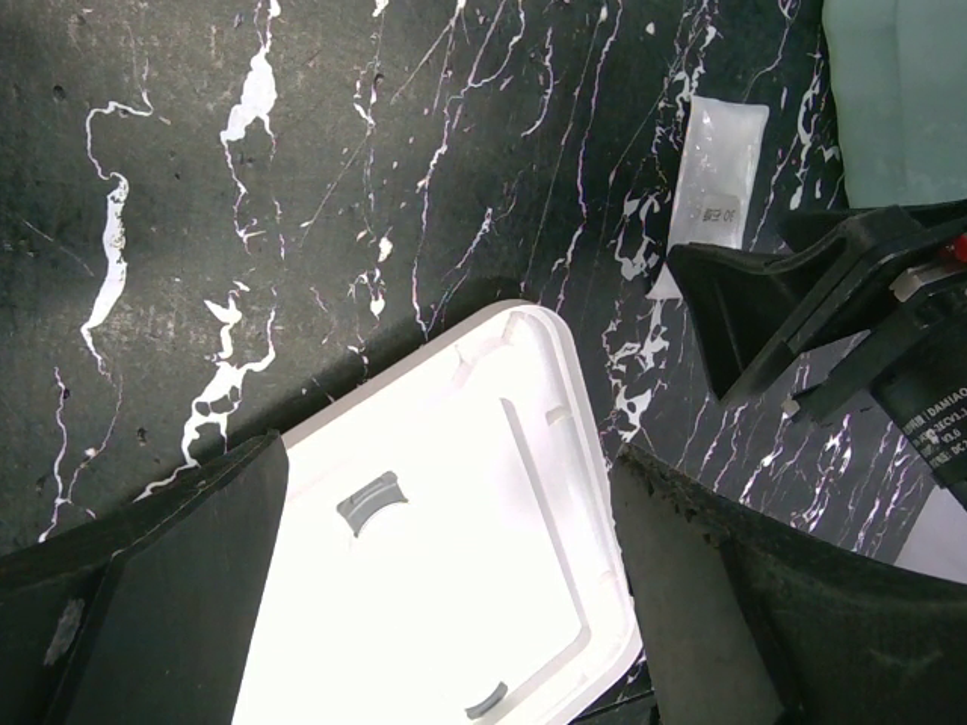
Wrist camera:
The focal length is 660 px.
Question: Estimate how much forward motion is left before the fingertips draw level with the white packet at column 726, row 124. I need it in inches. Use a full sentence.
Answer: Depth-wise, along the approach, the white packet at column 726, row 124 lies in front of the fingers by 8.2 inches.

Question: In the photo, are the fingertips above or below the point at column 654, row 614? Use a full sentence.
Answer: The fingertips appear above the point at column 654, row 614 in the photo.

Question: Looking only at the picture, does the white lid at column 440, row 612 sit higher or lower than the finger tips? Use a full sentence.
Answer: In the picture, the white lid at column 440, row 612 appears lower than the finger tips.

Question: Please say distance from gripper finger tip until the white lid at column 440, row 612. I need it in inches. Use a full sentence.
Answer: The distance separating the white lid at column 440, row 612 from the fingertips is 8.4 inches.

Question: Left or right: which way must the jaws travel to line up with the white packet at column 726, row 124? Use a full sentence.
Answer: In the photo, the white packet at column 726, row 124 is found to the right of the gripper.

